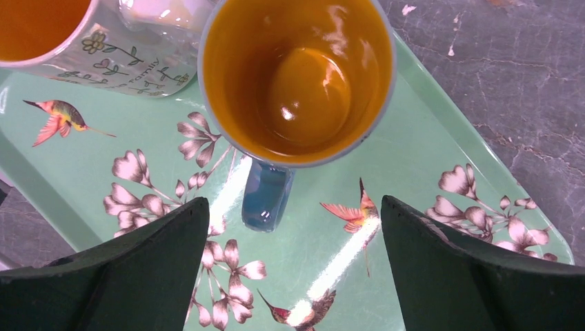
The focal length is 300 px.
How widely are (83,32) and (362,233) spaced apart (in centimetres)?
22.0

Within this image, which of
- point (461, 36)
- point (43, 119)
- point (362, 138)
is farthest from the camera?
point (43, 119)

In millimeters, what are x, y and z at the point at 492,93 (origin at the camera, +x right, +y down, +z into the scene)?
(155, -58, 235)

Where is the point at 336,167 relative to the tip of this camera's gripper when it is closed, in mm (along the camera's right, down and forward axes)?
(34, -18, 93)

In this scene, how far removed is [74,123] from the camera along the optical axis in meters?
0.250

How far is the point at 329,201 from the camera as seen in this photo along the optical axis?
245 millimetres

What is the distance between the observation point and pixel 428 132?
23.6 centimetres

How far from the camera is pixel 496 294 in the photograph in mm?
63

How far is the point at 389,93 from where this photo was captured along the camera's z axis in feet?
0.409

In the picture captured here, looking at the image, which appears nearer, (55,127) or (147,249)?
(147,249)

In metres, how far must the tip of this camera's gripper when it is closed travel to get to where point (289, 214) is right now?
0.101

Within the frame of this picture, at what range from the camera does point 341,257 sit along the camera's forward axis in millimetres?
250

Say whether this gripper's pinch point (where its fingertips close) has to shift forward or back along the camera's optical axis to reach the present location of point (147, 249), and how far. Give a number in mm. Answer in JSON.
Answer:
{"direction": "back", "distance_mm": 62}

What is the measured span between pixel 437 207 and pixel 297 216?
11.5 centimetres

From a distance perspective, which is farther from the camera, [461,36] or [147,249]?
[461,36]

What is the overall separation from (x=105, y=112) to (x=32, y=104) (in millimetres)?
65

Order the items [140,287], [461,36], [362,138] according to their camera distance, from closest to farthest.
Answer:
[140,287]
[362,138]
[461,36]

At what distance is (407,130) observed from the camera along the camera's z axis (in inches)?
9.32

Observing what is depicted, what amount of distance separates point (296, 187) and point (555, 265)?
0.609ft

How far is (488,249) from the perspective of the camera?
0.082 metres

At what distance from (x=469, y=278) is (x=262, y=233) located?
0.638 ft

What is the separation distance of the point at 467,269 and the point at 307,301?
0.679 ft

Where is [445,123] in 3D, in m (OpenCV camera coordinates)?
(0.116, -0.034, 0.233)

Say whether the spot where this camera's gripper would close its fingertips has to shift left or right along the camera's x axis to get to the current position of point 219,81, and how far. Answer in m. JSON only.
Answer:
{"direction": "left", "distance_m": 0.034}

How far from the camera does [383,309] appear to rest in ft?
0.833

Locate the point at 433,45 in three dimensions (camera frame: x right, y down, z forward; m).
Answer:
(0.108, -0.095, 0.233)
